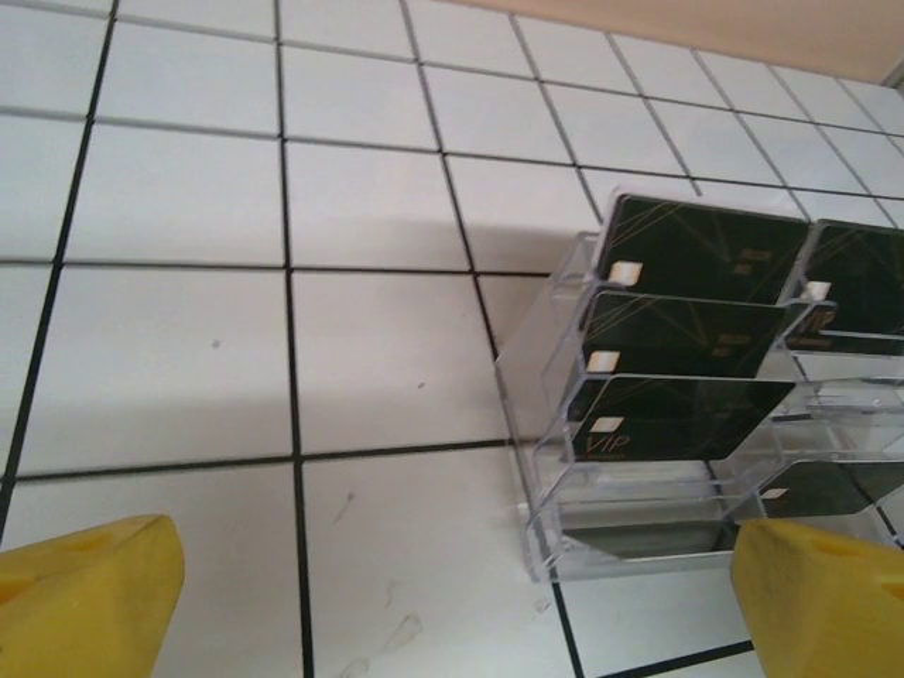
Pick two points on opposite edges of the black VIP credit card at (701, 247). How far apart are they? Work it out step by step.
Physical size: about 3.5 cm
Opposite edges: (694, 297), (707, 207)
Apparent size = sqrt((707 - 694)^2 + (297 - 207)^2) = 91 px
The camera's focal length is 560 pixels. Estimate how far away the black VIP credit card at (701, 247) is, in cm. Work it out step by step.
Depth = focal length * physical size / apparent size = 560 * 3.5 / 91 = 21.5 cm
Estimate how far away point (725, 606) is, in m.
0.243
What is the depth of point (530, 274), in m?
0.323
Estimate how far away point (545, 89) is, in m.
0.439
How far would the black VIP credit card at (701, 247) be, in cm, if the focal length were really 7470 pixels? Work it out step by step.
Depth = focal length * physical size / apparent size = 7470 * 3.5 / 91 = 287.3 cm
